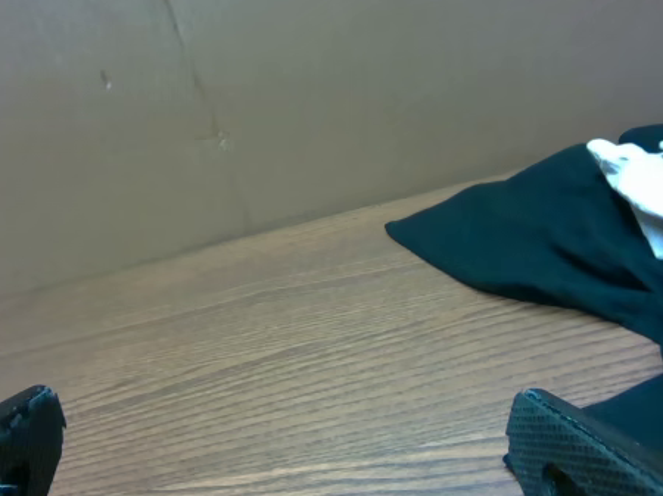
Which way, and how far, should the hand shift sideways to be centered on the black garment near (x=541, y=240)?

About 22.9 cm to the right.

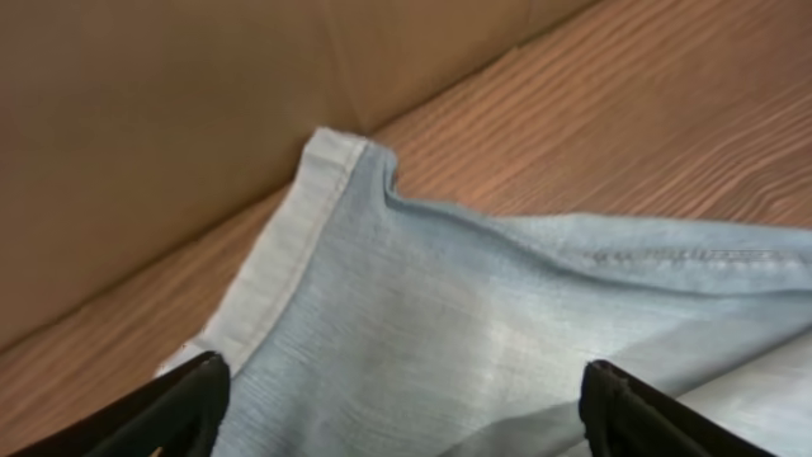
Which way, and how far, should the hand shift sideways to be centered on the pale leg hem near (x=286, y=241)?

About 7.5 cm to the left.

